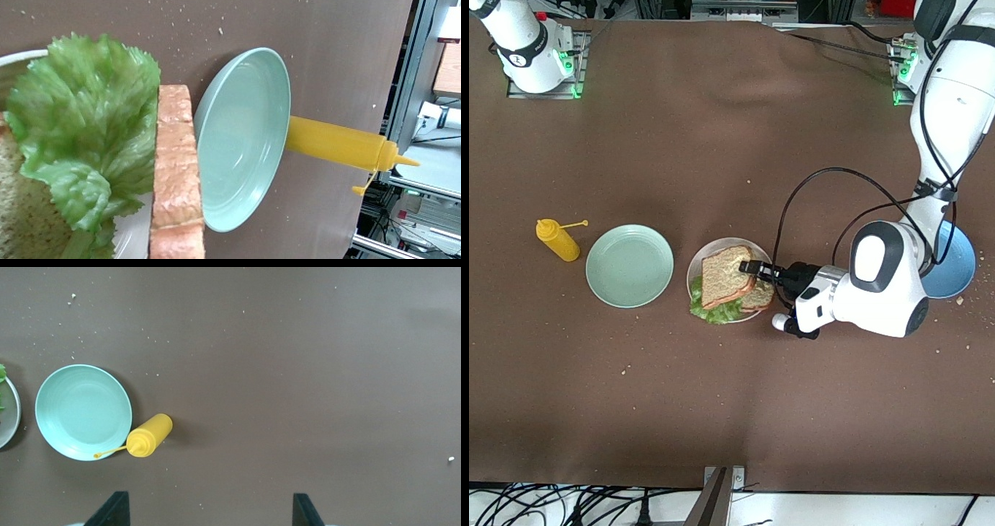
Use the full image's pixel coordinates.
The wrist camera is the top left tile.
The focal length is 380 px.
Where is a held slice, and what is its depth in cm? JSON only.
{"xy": [174, 232], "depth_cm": 12.1}
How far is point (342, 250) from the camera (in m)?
1.380
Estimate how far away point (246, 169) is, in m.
0.478
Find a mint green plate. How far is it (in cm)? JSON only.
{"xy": [239, 136], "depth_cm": 44.1}
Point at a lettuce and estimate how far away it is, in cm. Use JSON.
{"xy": [83, 136], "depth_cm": 20.3}
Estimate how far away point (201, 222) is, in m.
0.127
